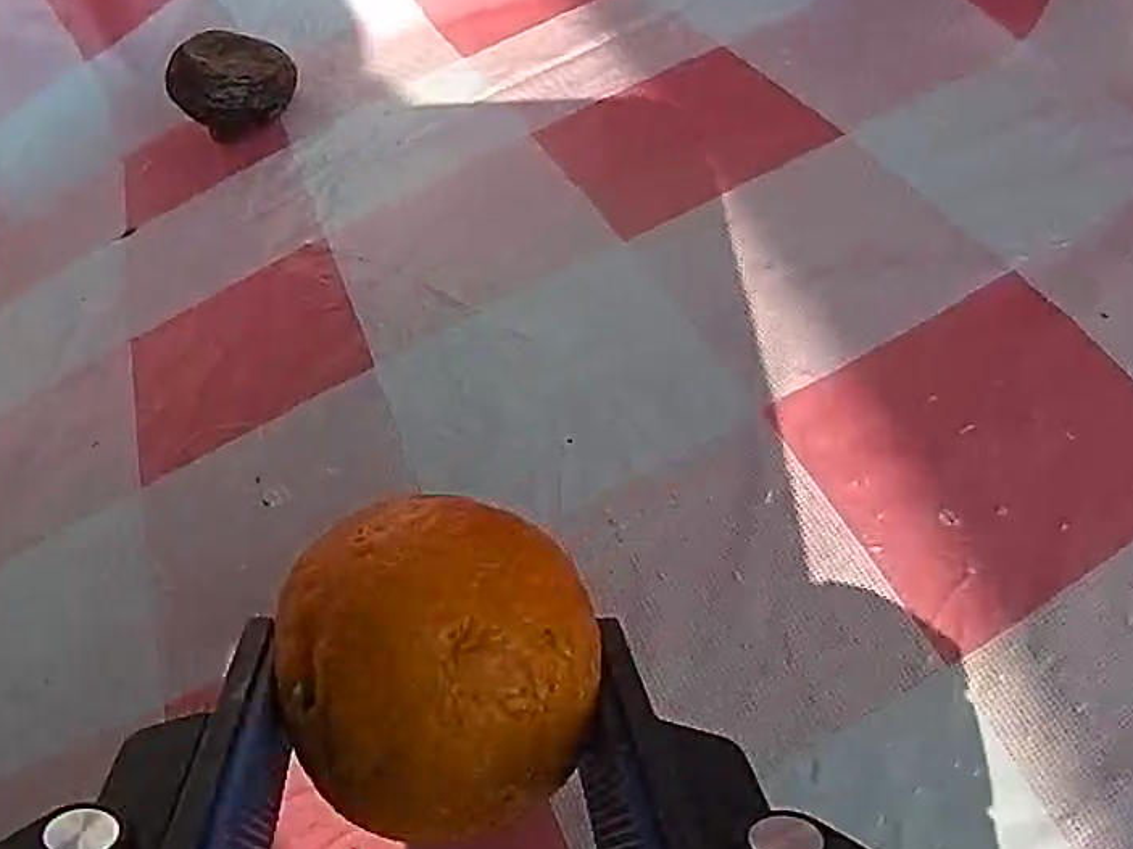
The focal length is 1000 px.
Q: Which direction should the small dark fruit @ <229, 81> be pushed, away from the camera or toward the camera, so it ends up the same distance from the lens as the small orange @ <435, 656>?
A: Toward the camera.
Q: Splitting the picture with one vertical line so the small dark fruit @ <229, 81> and the small orange @ <435, 656> land on different sides, which side gets the small orange @ <435, 656>: left or right?
A: Right.
Q: With only the camera's flash as light, would the small dark fruit @ <229, 81> receive less flash light than the small orange @ <435, 656>?
A: Yes.
